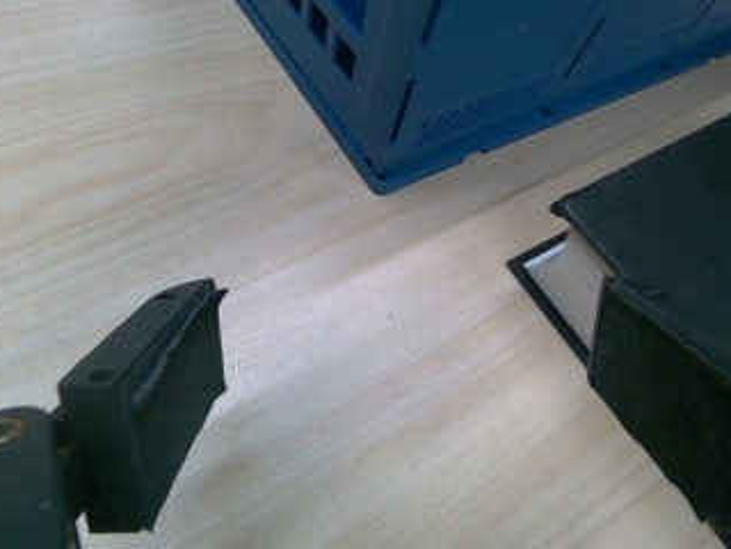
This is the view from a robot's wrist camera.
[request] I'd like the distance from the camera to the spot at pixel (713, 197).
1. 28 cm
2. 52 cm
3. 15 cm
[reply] 3.
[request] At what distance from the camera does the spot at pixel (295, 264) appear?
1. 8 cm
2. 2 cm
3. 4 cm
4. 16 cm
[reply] 4.
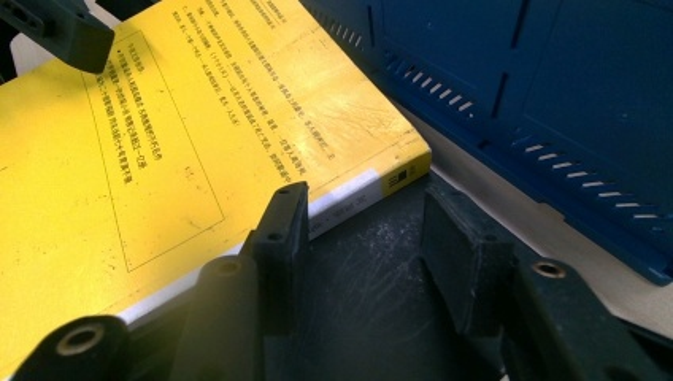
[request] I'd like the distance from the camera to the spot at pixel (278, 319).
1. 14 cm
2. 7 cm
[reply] 2.
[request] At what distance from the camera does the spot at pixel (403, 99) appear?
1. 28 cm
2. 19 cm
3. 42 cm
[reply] 2.
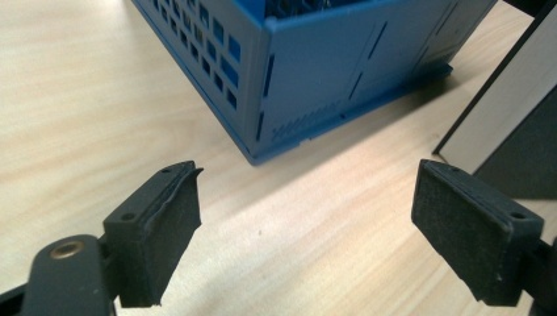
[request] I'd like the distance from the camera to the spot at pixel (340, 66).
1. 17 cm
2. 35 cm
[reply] 1.
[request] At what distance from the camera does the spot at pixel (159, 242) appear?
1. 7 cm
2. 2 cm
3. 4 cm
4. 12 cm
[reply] 1.
